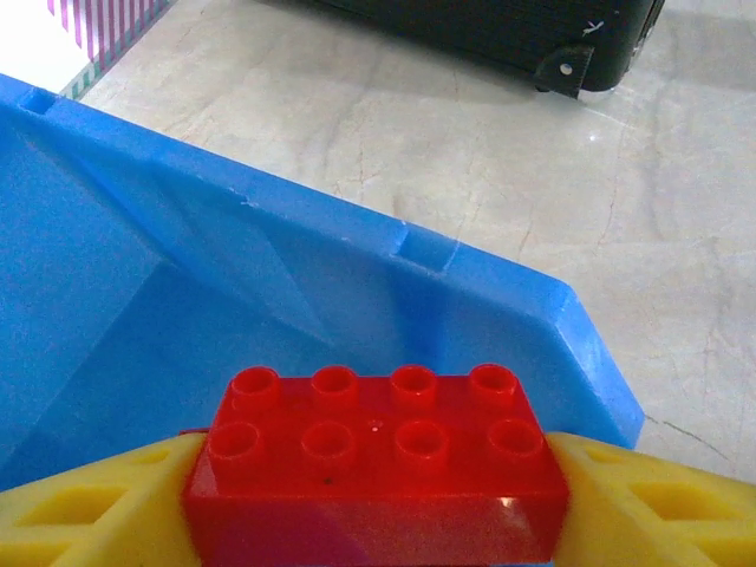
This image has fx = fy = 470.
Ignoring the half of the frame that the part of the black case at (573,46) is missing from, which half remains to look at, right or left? right
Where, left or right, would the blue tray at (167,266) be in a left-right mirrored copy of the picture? right
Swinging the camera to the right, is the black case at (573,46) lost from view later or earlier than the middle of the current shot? later
